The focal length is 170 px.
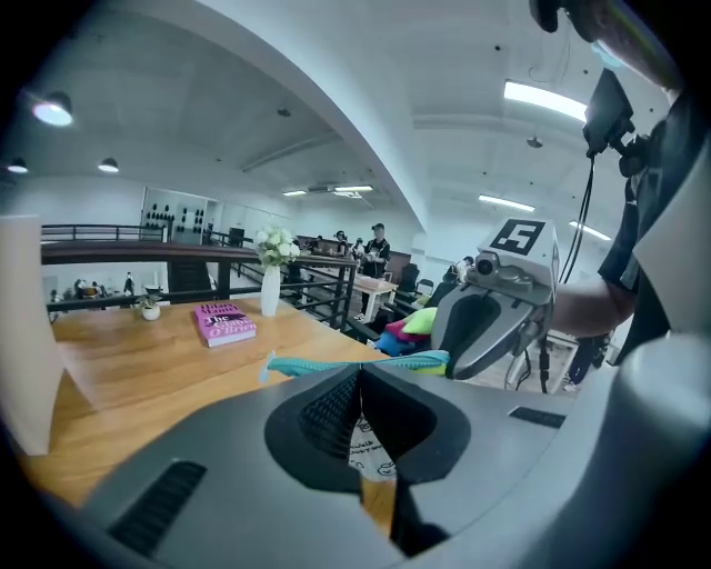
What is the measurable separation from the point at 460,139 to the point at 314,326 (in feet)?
11.44

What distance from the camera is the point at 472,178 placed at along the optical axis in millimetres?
2920

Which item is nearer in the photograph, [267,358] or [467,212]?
[267,358]

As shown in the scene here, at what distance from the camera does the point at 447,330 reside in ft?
0.48

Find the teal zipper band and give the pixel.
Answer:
[332,362]

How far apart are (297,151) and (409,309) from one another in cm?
417.4

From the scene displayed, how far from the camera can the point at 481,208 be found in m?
3.57

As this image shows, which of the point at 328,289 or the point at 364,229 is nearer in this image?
the point at 328,289

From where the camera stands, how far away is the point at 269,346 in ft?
1.51

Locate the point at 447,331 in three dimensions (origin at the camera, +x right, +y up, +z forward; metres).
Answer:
(0.087, -0.048, 0.146)

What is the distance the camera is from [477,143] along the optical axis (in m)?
1.95

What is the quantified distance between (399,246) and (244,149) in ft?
16.74

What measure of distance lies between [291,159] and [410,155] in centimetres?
322.5

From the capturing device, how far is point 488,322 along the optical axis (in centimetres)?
12.9

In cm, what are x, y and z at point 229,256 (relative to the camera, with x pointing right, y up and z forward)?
(-62.2, 12.8, 70.5)

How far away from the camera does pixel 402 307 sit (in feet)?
4.87

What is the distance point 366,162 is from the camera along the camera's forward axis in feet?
5.36

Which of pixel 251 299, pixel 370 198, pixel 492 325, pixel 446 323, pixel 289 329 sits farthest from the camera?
pixel 370 198
